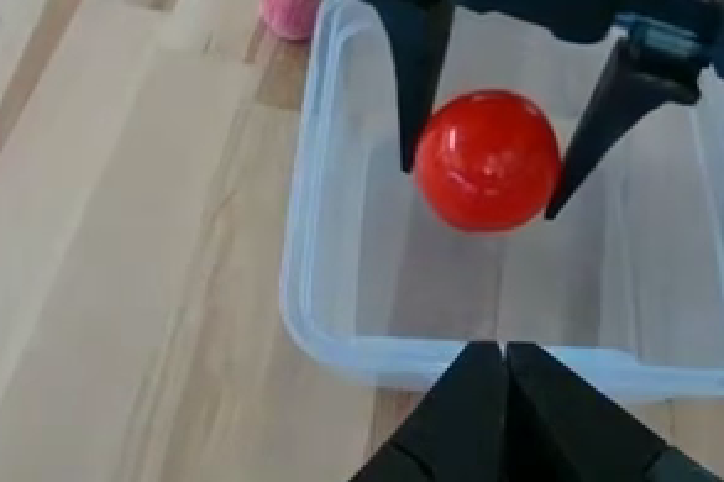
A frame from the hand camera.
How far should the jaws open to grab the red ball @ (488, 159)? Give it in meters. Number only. 0.058
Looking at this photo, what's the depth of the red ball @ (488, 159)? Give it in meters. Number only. 0.306
